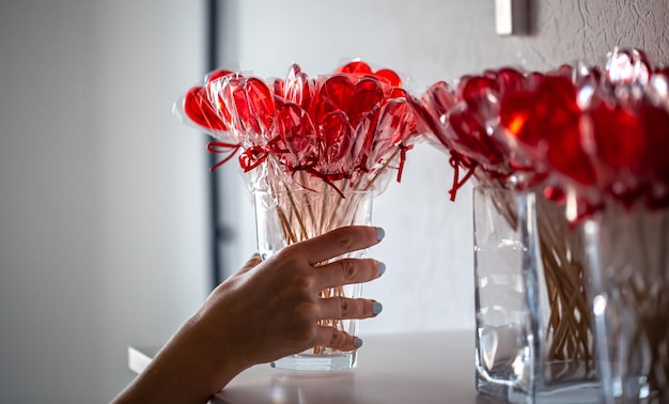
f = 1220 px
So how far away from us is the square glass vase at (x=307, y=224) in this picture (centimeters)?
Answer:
about 97.6 centimeters
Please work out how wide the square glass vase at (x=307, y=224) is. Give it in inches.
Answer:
about 3.3 inches
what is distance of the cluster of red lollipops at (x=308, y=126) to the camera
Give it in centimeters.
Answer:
about 93.7 centimeters
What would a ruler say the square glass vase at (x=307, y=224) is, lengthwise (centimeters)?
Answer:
about 14.6 centimeters
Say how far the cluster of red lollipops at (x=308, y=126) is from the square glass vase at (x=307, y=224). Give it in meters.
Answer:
about 0.086 meters
